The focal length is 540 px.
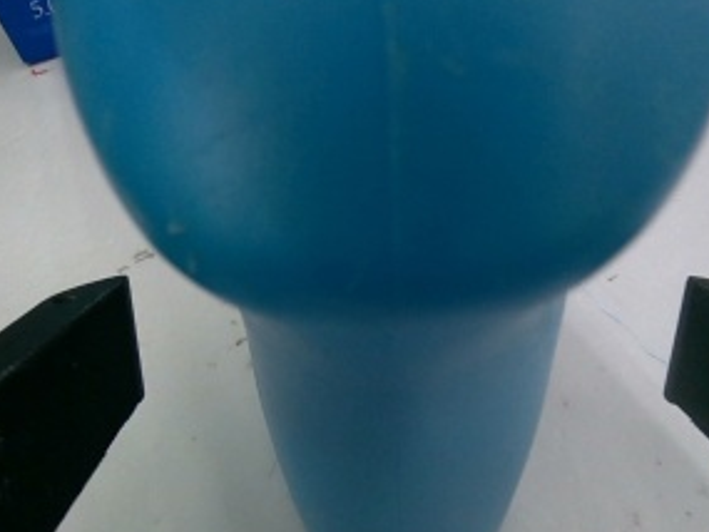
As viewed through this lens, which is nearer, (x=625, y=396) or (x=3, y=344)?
(x=3, y=344)

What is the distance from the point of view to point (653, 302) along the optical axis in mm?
194

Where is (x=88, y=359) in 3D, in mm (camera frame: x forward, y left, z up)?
(80, 39, -14)

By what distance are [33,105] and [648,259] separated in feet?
1.07

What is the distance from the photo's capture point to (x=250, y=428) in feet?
0.58

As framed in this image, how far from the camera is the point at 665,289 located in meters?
0.20

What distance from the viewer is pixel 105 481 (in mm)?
168

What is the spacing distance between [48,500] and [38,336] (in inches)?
0.84

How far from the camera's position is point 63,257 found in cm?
23.0

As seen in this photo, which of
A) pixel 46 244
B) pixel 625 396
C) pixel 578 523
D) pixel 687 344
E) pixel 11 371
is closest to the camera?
pixel 11 371

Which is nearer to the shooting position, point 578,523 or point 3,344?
point 3,344

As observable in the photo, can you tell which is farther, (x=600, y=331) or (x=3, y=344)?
(x=600, y=331)

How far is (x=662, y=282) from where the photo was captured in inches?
7.81

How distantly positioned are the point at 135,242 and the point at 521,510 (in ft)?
0.59

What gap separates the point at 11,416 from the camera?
0.209ft

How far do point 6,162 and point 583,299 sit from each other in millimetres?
281

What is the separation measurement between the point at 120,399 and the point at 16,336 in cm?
2.2

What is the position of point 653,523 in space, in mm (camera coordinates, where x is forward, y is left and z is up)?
(149, -82, -71)

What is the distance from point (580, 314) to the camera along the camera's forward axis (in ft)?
0.63

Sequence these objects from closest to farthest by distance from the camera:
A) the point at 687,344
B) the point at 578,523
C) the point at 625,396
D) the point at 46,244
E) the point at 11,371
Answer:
the point at 11,371, the point at 687,344, the point at 578,523, the point at 625,396, the point at 46,244

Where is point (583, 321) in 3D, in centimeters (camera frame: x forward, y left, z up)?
(19.1, -8.1, -2.0)

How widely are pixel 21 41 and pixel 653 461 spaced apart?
38.6 cm

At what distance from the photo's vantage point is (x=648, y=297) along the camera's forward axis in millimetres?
195
